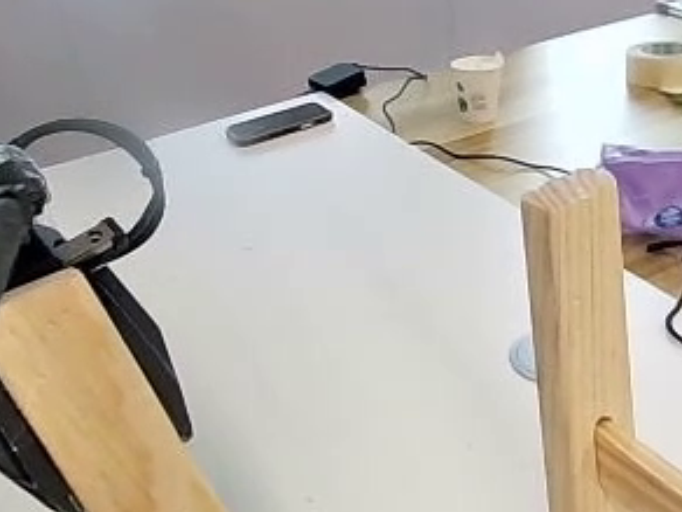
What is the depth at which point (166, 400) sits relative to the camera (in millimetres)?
269

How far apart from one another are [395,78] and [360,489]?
0.961 m

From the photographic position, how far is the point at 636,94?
106.3 cm

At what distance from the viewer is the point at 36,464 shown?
0.252 metres

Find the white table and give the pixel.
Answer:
(346, 274)

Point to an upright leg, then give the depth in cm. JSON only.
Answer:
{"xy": [573, 438], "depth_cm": 26.1}

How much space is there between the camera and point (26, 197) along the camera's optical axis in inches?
3.81

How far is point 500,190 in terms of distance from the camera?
2.733 feet

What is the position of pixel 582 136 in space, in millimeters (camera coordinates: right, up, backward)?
(330, 163, -945)

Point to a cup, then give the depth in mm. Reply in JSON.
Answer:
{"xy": [479, 90], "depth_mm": 1020}

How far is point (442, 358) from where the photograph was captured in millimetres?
561

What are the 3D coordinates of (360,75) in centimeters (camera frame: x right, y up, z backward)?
(3.6, 32.5, -124.7)

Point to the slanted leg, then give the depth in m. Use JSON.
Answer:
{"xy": [138, 496], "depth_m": 0.248}

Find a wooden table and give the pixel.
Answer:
(578, 97)

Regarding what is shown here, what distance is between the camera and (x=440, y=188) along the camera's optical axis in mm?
812

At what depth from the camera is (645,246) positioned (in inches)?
26.38

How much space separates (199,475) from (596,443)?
14.3 centimetres

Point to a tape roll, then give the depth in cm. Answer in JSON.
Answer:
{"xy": [664, 66], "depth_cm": 106.0}

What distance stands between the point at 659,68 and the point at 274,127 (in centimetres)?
60.6
